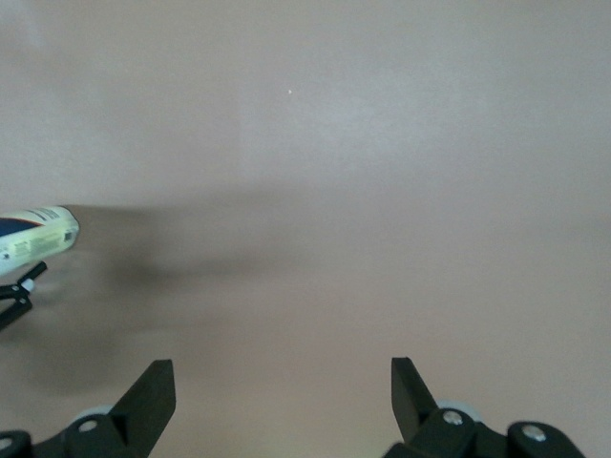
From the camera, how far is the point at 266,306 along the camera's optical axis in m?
0.612

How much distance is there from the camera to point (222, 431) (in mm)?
659

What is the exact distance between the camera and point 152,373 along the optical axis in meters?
0.133

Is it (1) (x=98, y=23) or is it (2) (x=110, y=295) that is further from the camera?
(2) (x=110, y=295)

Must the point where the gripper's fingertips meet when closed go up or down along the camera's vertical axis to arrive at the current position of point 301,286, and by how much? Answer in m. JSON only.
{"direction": "down", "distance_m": 0.032}

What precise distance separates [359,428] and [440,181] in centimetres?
45.9

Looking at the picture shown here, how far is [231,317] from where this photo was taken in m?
0.614

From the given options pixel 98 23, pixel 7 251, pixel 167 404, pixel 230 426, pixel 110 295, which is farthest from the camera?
pixel 230 426

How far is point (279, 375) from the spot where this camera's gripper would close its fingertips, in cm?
51.3

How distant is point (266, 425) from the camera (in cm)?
65.8

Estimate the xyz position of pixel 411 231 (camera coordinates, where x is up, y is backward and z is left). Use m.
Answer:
(-0.001, -0.591, -0.167)

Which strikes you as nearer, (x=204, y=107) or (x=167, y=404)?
(x=167, y=404)

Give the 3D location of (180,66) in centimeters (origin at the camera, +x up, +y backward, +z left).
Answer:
(23.9, -53.4, 18.4)

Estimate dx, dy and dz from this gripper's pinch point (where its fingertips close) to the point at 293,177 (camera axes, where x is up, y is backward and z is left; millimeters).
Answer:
(141, -406, 11)

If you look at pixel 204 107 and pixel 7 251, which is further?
pixel 204 107

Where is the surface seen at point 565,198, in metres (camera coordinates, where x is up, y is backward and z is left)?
(0.051, -0.586, -0.413)

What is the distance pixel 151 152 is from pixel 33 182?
19.0 cm

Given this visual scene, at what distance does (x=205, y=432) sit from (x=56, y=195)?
18.70 inches

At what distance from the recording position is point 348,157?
56.6cm

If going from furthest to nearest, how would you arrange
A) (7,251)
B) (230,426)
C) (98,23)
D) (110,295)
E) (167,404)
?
(230,426) > (110,295) > (98,23) > (7,251) > (167,404)

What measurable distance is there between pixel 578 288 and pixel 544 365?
14.9 cm

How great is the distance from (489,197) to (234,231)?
407mm

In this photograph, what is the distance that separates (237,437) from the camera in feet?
2.172

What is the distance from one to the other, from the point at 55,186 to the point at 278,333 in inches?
16.54

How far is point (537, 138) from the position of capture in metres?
0.566

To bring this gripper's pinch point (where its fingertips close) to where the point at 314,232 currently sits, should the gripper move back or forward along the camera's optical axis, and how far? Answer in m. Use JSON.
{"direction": "forward", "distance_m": 0.424}

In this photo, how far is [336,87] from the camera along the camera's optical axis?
54.5cm
